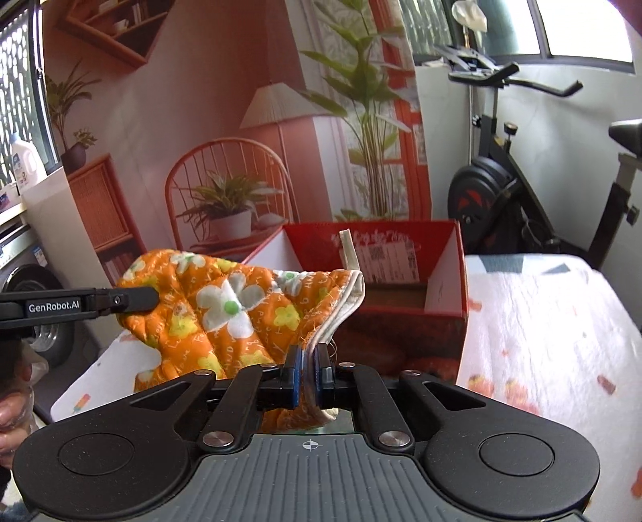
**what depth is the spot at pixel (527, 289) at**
16.8 in

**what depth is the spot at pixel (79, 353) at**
45.8 in

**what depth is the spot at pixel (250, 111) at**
31.1 in

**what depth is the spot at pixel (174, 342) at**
8.3 in

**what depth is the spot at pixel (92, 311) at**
5.9 in

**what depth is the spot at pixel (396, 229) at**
18.0 in

